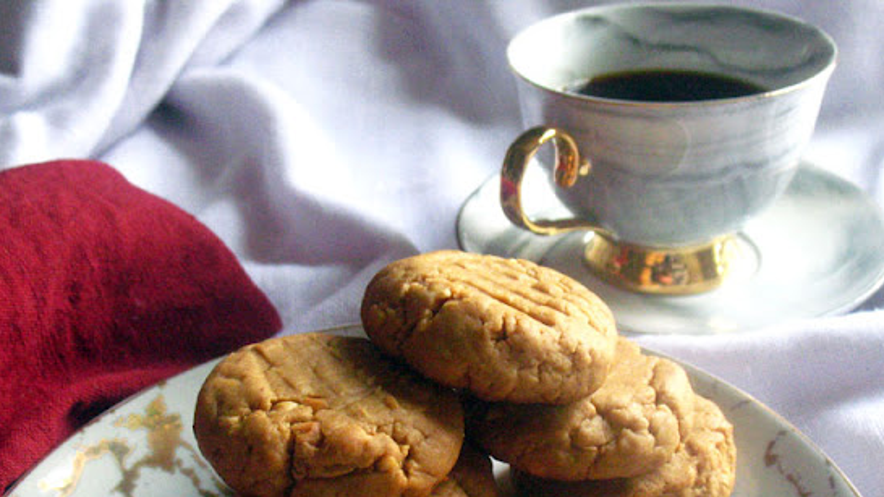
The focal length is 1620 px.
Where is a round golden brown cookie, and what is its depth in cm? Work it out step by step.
Location: (327, 424)
Edges: (195, 408), (460, 444)
Apparent span = sqrt((460 - 195)^2 + (444 - 408)^2) = 267 px
True span: about 6.2 cm
Depth = focal length * true span / apparent span = 1620 * 6.2 / 267 = 37.6 cm
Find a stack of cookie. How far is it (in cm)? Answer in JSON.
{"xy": [562, 397], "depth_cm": 38.1}
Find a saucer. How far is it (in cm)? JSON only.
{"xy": [765, 274], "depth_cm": 51.8}
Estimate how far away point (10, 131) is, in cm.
57.6
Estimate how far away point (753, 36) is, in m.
0.528
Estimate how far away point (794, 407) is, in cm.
46.6
